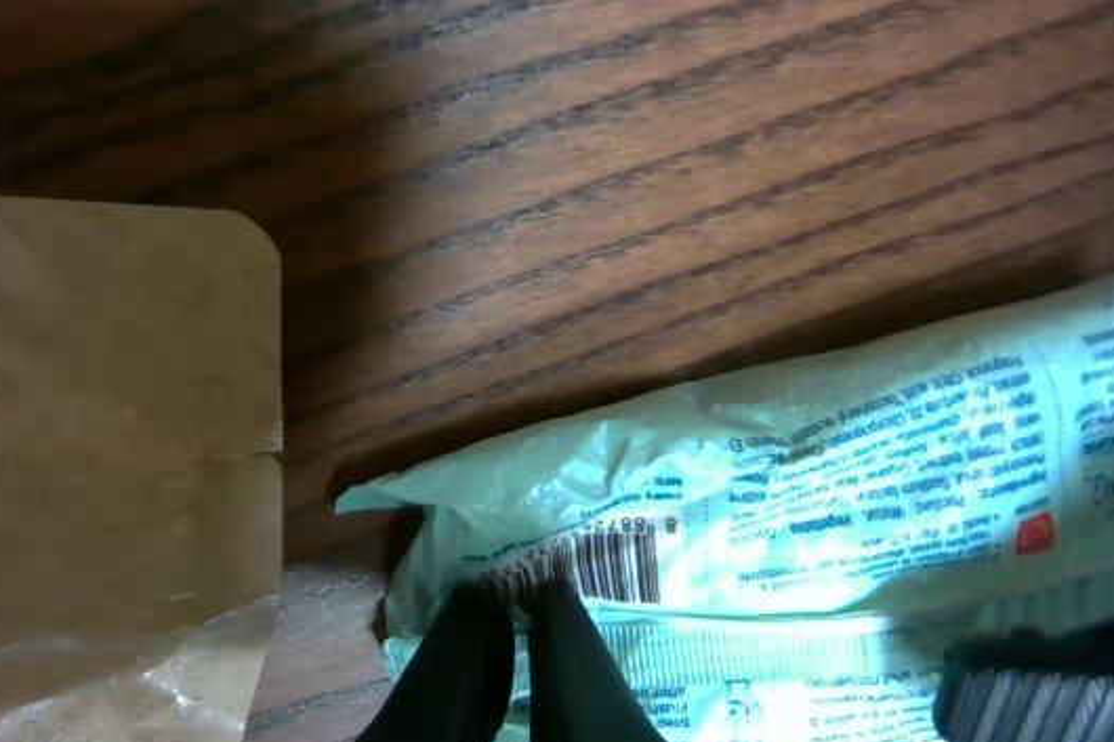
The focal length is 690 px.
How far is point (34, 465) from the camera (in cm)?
7.2
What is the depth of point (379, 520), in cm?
9.4
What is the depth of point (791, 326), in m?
0.100
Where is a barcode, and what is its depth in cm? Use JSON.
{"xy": [604, 564], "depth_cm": 9.6}
